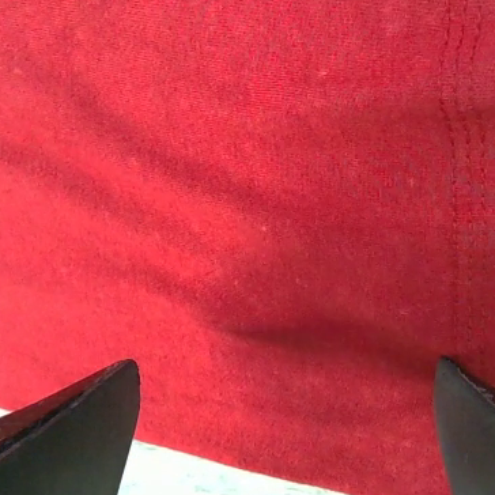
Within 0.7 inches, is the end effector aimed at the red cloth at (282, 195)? no
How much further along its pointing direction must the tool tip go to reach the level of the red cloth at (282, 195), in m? Approximately 0.037 meters.
